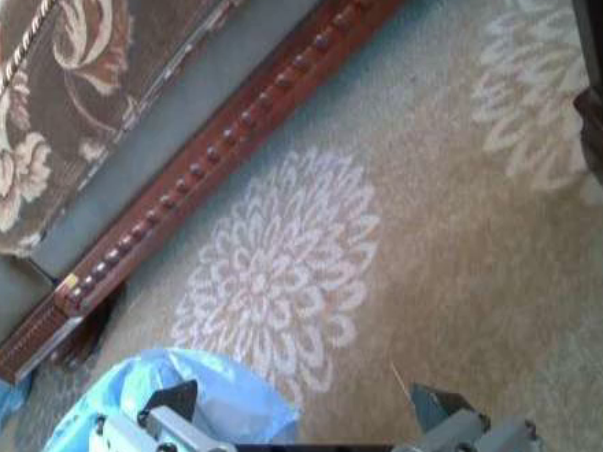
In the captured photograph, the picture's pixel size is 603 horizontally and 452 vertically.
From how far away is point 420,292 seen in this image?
1.815 ft

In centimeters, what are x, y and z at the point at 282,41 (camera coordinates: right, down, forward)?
(-3.2, -22.4, 73.1)

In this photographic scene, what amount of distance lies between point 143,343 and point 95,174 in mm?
307

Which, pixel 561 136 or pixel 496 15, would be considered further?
pixel 496 15

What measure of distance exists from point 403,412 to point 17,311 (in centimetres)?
82.5

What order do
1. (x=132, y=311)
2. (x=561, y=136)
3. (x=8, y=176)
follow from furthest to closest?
(x=132, y=311), (x=8, y=176), (x=561, y=136)

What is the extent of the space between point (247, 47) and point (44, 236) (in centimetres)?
42.9

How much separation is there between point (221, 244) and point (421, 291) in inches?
18.00

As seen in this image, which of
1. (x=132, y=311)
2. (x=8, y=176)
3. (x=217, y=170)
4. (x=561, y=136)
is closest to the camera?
(x=561, y=136)

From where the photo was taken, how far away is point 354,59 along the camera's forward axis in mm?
885

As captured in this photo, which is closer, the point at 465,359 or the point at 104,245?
the point at 465,359

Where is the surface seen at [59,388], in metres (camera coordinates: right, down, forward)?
(-0.598, 0.300, 1.054)

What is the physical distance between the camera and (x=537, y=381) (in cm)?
42.9

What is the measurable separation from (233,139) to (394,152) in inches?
10.92

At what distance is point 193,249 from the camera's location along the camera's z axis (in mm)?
944

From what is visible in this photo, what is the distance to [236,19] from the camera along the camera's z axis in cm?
70.0

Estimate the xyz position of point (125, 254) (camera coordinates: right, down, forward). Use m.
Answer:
(-0.353, 0.042, 0.871)

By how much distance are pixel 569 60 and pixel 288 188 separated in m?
0.45

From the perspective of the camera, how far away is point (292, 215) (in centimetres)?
78.7

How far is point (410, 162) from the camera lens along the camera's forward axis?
667 millimetres

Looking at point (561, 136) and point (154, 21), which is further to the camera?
point (154, 21)

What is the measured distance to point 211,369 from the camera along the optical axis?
333mm

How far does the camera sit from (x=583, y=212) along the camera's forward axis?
1.564 feet
